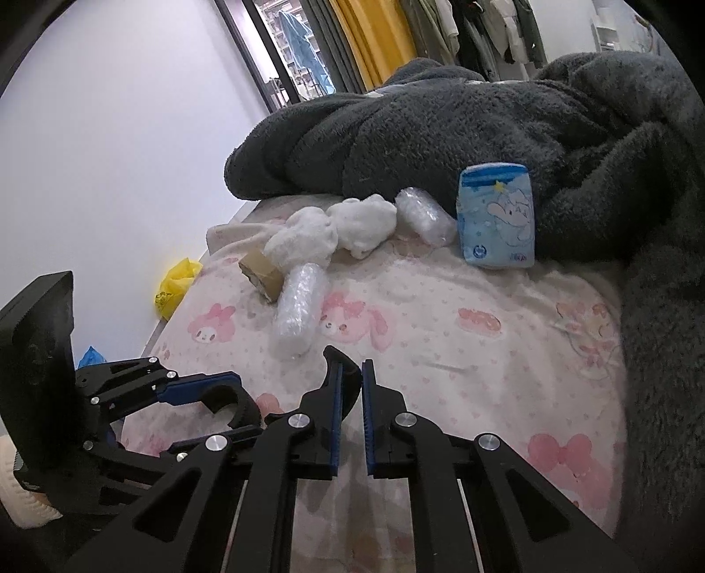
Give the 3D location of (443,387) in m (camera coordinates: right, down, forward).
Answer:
(0.049, 0.048, 0.134)

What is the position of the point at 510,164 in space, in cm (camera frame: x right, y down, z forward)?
(11.0, -9.4, 15.0)

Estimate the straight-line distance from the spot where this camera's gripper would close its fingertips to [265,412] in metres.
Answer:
0.07

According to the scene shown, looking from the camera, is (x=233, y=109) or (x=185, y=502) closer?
(x=185, y=502)

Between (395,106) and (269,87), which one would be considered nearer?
(395,106)

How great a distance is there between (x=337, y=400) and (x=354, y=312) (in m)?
0.11

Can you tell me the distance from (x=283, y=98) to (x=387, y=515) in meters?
2.71

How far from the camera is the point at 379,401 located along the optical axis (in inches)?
3.46

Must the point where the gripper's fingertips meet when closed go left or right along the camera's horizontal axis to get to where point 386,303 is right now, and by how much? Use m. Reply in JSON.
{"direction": "right", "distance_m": 0.023}

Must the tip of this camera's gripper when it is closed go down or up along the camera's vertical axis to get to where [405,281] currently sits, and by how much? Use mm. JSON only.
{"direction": "up", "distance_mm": 48}

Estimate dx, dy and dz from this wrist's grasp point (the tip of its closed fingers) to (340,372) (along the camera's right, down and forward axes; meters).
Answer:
(-0.006, -0.005, -0.020)

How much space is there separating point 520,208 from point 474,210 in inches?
1.43

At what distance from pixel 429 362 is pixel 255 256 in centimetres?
15.3

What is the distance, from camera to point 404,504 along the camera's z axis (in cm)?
9.9

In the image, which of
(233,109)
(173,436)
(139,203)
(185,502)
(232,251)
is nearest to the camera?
(185,502)

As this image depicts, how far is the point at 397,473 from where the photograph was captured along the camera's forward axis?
6.6 centimetres

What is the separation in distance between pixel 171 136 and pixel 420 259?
5.259ft

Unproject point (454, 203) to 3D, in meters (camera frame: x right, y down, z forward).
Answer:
(0.085, -0.078, 0.206)

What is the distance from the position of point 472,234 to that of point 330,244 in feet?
0.36

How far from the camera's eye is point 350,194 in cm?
32.1

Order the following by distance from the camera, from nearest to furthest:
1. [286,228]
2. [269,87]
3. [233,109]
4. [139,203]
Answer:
1. [286,228]
2. [139,203]
3. [233,109]
4. [269,87]

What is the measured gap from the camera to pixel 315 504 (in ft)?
0.35

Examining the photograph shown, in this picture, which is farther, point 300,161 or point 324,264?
point 300,161

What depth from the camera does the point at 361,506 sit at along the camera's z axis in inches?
4.01

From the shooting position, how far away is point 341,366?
11.7 centimetres

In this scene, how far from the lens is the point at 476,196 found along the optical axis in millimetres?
176

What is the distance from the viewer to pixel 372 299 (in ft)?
0.65
